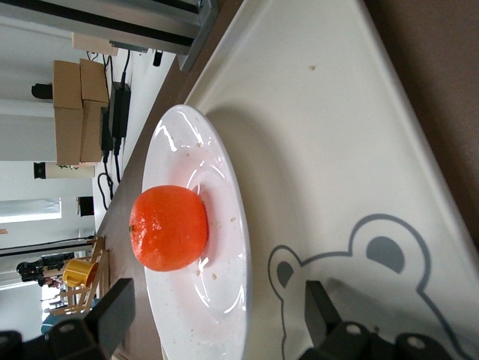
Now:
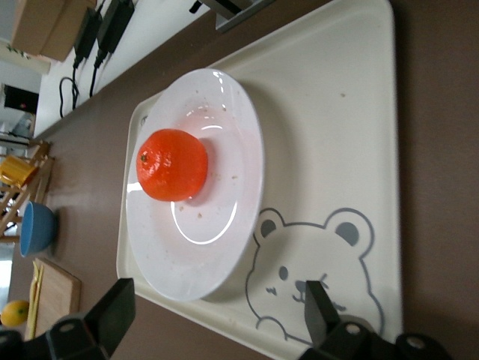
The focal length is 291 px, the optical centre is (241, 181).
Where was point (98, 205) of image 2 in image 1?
[142, 288]
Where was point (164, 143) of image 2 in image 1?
[146, 205]
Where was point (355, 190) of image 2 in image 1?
[372, 184]
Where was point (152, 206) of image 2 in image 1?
[171, 277]
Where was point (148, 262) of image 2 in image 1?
[176, 348]
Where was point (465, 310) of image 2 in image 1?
out of view
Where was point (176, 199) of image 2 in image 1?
[179, 265]
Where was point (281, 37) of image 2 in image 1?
[231, 42]
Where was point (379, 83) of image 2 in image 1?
[349, 28]
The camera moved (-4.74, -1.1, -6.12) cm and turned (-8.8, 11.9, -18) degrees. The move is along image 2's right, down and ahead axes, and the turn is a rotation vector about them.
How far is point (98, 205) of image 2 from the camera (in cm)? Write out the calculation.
Match in image 1: (142, 288)
Lens distortion: small
Corrected for the turn = (142, 288) rotated by (8.8, -11.9, 18) degrees = (50, 201)
Disparity in x = 50 - 98 = -48 px
Pixels from centre = 50 - 241 = -191 px
Depth = (focal length * move right - pixels from centre * move ahead) / disparity = (291 * (-4.74) - (-191) * (-6.12)) / (-48) = (-1379.34 - 1168.92) / (-48) = -2548.26 / (-48) = 53.1 cm
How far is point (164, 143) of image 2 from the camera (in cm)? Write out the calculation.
Match in image 1: (146, 205)
Lens distortion: small
Corrected for the turn = (146, 205) rotated by (8.8, -11.9, 18) degrees = (77, 117)
Disparity in x = 77 - 164 = -87 px
Pixels from centre = 77 - 241 = -164 px
Depth = (focal length * move right - pixels from centre * move ahead) / disparity = (291 * (-4.74) - (-164) * (-6.12)) / (-87) = (-1379.34 - 1003.68) / (-87) = -2383.02 / (-87) = 27.4 cm
